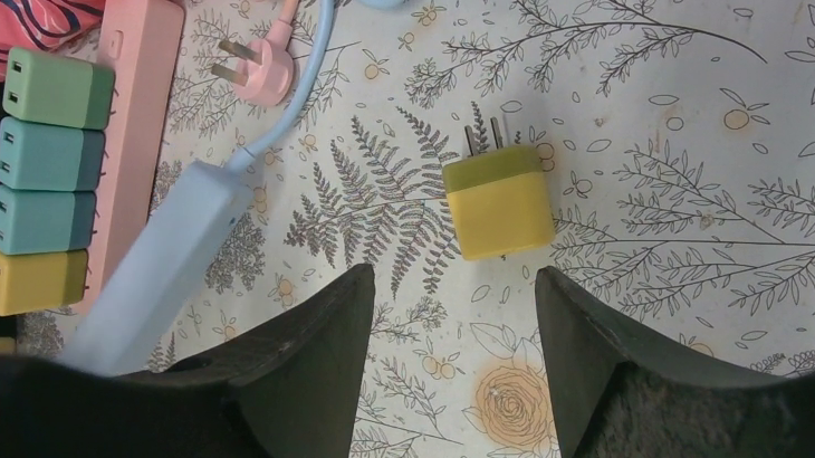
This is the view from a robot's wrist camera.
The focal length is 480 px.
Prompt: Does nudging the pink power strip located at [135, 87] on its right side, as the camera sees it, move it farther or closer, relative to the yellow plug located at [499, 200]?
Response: farther

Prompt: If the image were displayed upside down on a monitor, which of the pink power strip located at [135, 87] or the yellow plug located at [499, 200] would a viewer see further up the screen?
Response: the yellow plug

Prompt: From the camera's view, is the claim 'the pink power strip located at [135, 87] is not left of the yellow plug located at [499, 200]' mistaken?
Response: yes

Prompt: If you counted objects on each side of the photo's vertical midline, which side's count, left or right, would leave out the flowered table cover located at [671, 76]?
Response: left

